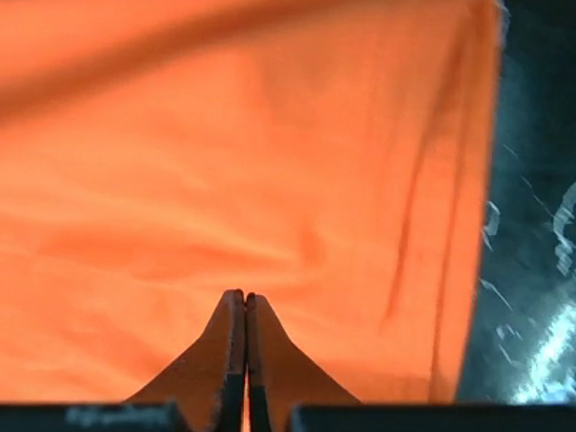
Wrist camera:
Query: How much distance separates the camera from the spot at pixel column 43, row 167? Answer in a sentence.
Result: From the lens, the spot at pixel column 43, row 167 is about 22.4 cm away.
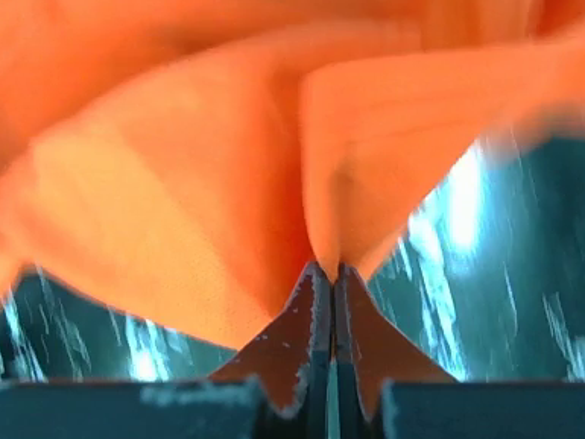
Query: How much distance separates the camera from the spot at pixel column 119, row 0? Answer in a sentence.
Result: From the lens, the spot at pixel column 119, row 0 is about 35.0 cm away.
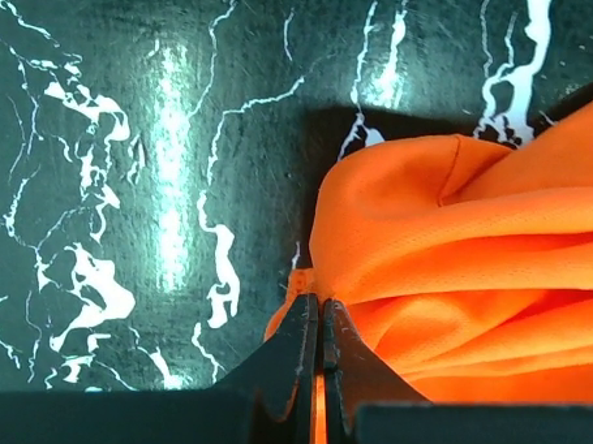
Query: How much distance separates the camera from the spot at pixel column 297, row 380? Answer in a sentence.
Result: From the lens, the spot at pixel column 297, row 380 is about 8.7 cm away.
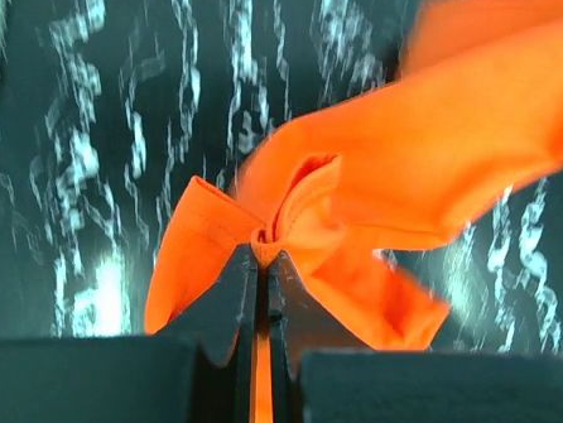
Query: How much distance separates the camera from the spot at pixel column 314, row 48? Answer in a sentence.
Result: From the lens, the spot at pixel column 314, row 48 is about 51.1 cm away.
